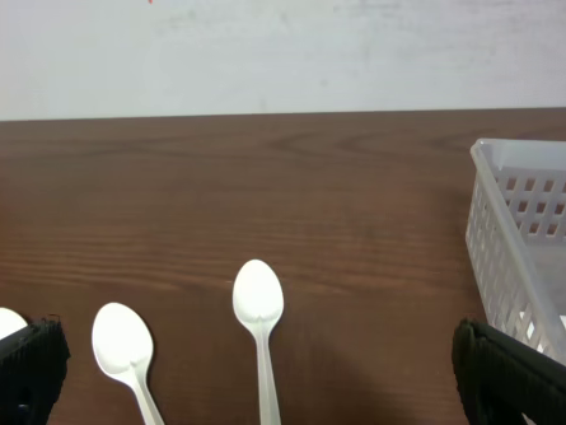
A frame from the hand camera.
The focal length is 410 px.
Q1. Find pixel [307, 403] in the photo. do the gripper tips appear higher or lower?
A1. higher

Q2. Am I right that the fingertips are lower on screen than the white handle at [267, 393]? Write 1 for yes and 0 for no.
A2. 0

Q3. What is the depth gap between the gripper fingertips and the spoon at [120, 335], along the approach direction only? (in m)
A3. 0.147 m

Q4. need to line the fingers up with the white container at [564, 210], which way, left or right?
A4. right

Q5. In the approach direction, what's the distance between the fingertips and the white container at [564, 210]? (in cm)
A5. 23.1 cm

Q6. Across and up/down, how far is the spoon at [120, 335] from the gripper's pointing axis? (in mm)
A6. left 95 mm, down 143 mm

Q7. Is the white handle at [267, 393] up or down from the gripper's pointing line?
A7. down

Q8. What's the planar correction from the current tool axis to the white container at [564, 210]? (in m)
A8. right 0.257 m, down 0.088 m

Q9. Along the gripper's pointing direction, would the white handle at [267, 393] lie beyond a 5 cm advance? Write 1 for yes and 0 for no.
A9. 1

